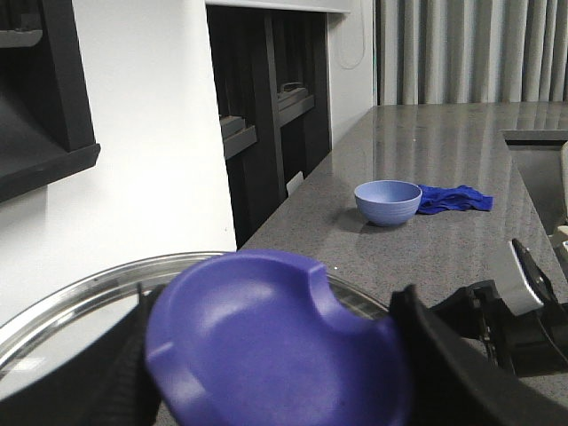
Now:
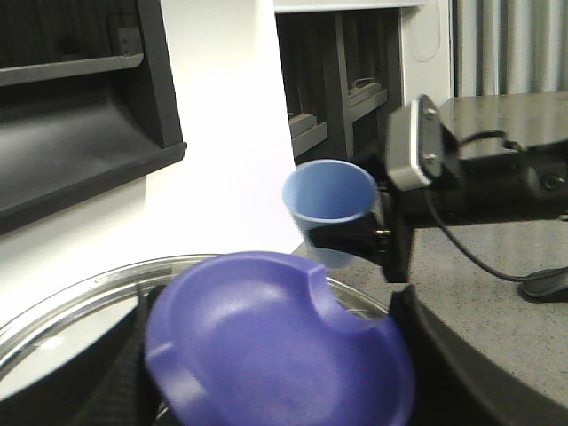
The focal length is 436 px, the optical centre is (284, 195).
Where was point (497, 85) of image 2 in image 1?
[416, 95]
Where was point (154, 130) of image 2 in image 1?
[58, 129]
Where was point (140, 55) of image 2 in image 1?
[38, 31]
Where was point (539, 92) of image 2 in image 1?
[454, 103]
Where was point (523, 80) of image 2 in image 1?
[439, 91]
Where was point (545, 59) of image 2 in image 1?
[459, 73]
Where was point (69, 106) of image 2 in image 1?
out of view
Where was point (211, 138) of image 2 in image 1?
[131, 139]
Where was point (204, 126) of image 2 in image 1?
[123, 125]
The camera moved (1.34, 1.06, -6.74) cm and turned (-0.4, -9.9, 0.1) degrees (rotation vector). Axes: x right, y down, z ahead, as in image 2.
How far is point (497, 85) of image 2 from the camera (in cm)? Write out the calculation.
Same point in image 1: (416, 95)
Lens distortion: small
Corrected for the turn = (416, 95) rotated by (0.4, 9.9, -0.1) degrees = (504, 84)
Parallax in x = 504 - 497 = 7 px, too small to triangulate
Depth ~ 234.3 cm
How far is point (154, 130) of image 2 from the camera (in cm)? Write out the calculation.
Same point in image 1: (58, 129)
Lens distortion: small
Corrected for the turn = (58, 129) rotated by (0.4, 9.9, -0.1) degrees = (146, 131)
Parallax in x = 146 - 154 = -8 px, too small to triangulate
Depth ~ 50.4 cm
